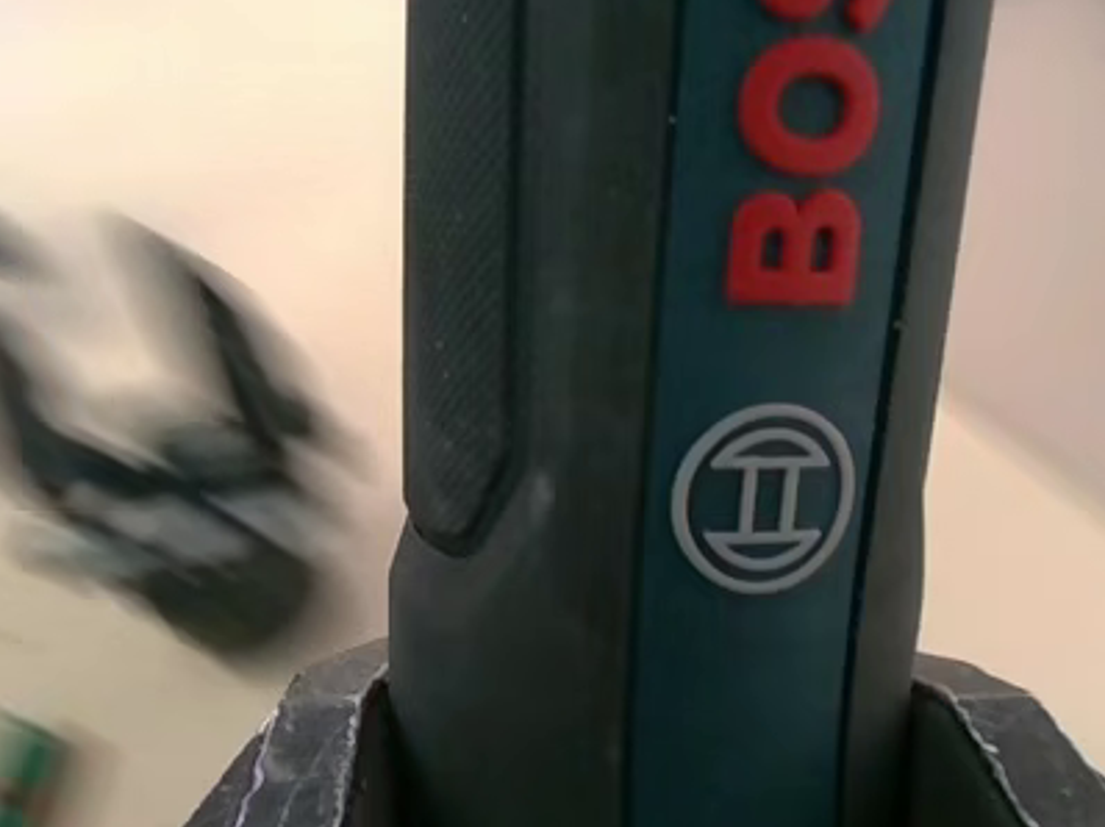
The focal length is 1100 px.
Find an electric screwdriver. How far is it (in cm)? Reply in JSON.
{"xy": [695, 104], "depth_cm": 5.7}
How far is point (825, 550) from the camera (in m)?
0.065
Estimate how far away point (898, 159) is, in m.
0.060
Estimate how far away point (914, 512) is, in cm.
6.9
